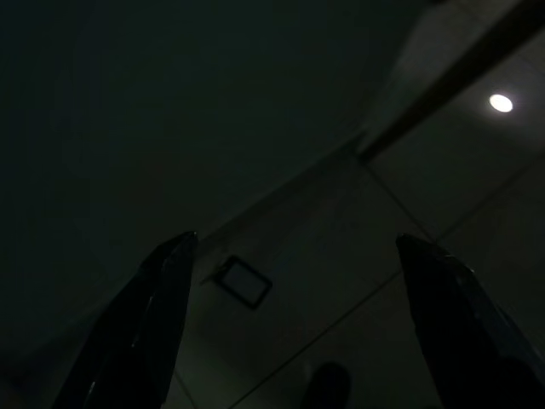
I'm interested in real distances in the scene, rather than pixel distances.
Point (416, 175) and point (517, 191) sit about 0.246 meters from each other.
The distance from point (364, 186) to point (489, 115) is 0.401 meters.
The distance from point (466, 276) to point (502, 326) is 0.014 meters.
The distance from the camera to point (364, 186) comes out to 0.834 meters.
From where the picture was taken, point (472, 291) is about 0.076 meters away.
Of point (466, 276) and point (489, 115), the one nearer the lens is point (466, 276).
